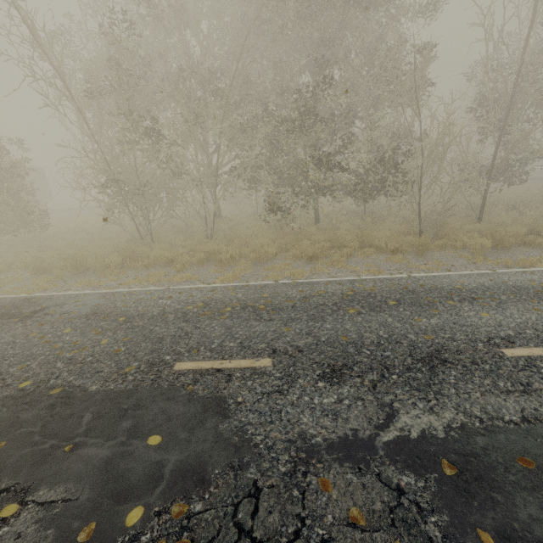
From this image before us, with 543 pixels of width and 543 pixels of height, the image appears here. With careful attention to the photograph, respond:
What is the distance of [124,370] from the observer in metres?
4.20

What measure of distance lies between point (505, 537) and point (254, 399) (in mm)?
2514

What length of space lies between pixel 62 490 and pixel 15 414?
1.60 metres

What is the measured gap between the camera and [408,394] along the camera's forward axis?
344cm

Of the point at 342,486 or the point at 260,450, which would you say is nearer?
the point at 342,486

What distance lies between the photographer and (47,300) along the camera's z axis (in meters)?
7.25

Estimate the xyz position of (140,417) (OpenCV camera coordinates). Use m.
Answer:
(-1.62, 1.80, 3.36)

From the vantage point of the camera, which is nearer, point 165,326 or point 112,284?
point 165,326

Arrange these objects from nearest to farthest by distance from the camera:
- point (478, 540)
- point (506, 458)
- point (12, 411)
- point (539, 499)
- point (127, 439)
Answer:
1. point (478, 540)
2. point (539, 499)
3. point (506, 458)
4. point (127, 439)
5. point (12, 411)

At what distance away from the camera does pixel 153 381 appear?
3936 millimetres

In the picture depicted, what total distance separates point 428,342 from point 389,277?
3284 mm

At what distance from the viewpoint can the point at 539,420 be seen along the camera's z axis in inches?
118

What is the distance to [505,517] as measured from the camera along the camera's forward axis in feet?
7.30

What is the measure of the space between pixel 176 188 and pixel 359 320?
38.1 ft

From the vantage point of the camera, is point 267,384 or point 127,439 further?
point 267,384

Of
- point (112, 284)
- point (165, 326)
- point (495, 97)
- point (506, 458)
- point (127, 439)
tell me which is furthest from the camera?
point (495, 97)

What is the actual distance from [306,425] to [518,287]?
247 inches

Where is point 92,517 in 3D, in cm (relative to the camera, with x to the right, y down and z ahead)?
(-158, 218, 240)

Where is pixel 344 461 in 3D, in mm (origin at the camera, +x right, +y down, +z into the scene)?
(731, 1898, 2705)

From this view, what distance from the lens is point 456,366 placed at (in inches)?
152

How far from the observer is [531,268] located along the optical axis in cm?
745

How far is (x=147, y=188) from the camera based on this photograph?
1280 cm

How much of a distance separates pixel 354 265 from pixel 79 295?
8.08 m
